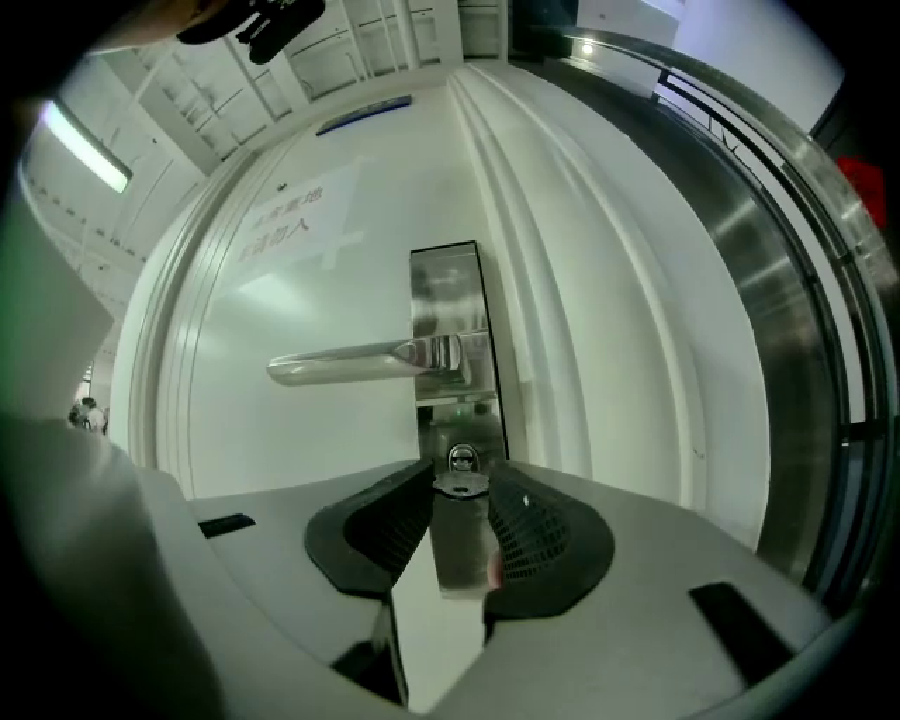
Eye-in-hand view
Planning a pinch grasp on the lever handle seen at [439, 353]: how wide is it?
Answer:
about 2.0 centimetres
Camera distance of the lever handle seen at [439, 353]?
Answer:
about 11.5 centimetres
